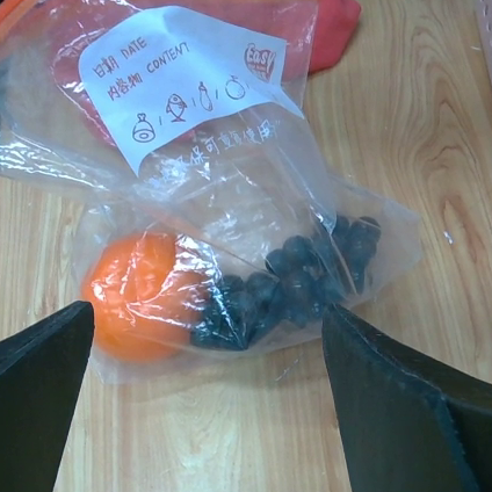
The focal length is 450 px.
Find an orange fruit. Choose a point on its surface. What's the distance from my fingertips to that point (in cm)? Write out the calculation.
Where the fingertips would meet: pixel (205, 315), depth ≈ 14.9 cm
Orange fruit: pixel (144, 292), depth ≈ 26.2 cm
Ahead = object depth − fingertip depth = 26.2 − 14.9 = 11.3 cm
Right of the fingertips ≈ -4.0 cm
Down from the fingertips ≈ 0.2 cm
Straight-line distance = √(ahead² + right² + down²) = √(11.3² + (-4.0)² + 0.2²) = 12.0 cm
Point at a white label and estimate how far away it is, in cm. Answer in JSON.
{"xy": [171, 70], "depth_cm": 19.2}
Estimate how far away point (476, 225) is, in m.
0.305
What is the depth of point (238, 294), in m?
0.248
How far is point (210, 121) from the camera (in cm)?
20.1
